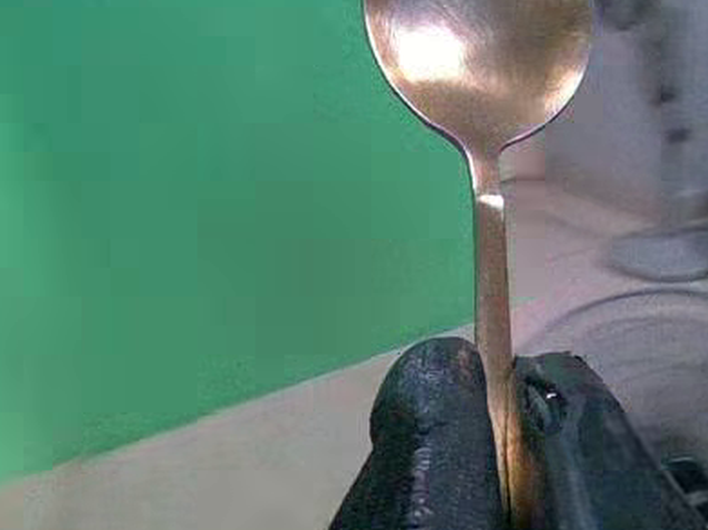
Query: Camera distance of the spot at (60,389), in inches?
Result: 14.6
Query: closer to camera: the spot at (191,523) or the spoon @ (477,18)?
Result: spoon @ (477,18)
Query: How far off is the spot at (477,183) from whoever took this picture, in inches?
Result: 4.7
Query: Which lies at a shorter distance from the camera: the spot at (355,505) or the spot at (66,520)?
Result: spot at (355,505)
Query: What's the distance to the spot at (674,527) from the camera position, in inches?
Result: 2.3
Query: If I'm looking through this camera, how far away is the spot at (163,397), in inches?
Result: 15.3
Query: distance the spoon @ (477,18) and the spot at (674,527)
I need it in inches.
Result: 3.4
